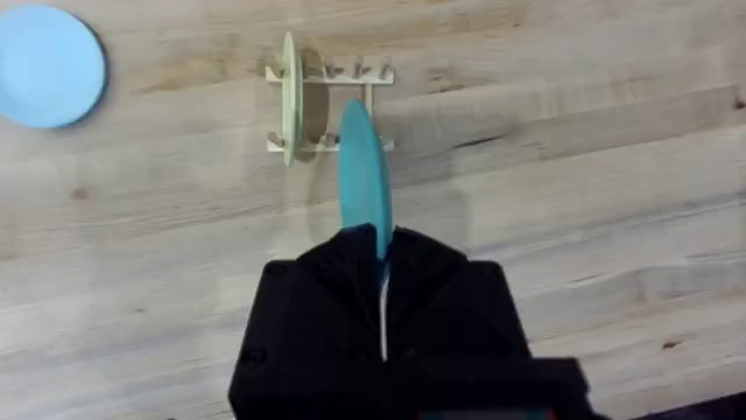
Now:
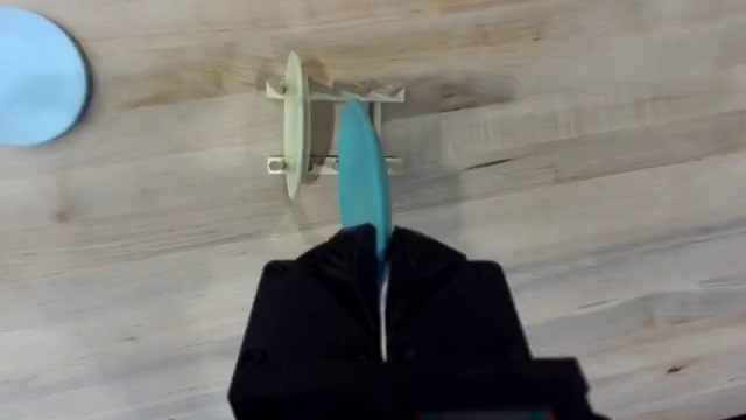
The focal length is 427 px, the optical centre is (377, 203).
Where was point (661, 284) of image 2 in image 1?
[650, 258]
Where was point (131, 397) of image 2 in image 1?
[139, 368]
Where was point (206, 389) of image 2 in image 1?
[212, 360]
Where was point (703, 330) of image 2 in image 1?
[696, 305]
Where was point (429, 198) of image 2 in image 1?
[420, 175]
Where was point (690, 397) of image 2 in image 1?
[688, 373]
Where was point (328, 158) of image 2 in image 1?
[323, 136]
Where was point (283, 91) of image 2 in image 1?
[281, 75]
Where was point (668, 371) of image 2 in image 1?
[663, 347]
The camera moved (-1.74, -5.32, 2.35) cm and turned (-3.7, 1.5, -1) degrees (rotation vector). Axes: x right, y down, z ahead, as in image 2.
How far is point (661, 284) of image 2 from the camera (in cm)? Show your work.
Match in image 1: (650, 258)
Lens distortion: small
Without the rotation = (650, 258) rotated by (3.7, -1.5, 1) degrees = (632, 234)
Parallax in y = 234 - 284 = -50 px
Pixels from centre = 234 - 203 = 31 px
Depth = (focal length * move down - pixels from centre * move ahead) / parallax = (427 * (-5.32) - 31 * 2.35) / (-50) = (-2271.64 - 72.85) / (-50) = -2344.49 / (-50) = 46.9 cm
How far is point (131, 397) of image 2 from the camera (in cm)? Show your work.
Match in image 1: (139, 368)
Lens distortion: small
Without the rotation = (139, 368) rotated by (3.7, -1.5, 1) degrees = (127, 335)
Parallax in y = 335 - 397 = -62 px
Pixels from centre = 335 - 203 = 132 px
Depth = (focal length * move down - pixels from centre * move ahead) / parallax = (427 * (-5.32) - 132 * 2.35) / (-62) = (-2271.64 - 310.2) / (-62) = -2581.84 / (-62) = 41.6 cm
